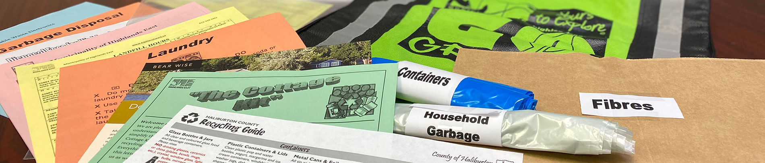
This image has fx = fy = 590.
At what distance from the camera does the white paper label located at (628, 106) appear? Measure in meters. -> 0.549 m or so.
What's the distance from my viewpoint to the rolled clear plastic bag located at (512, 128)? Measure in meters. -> I'd say 0.480 m.
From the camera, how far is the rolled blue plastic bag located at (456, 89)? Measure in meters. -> Somewhere near 0.535 m.
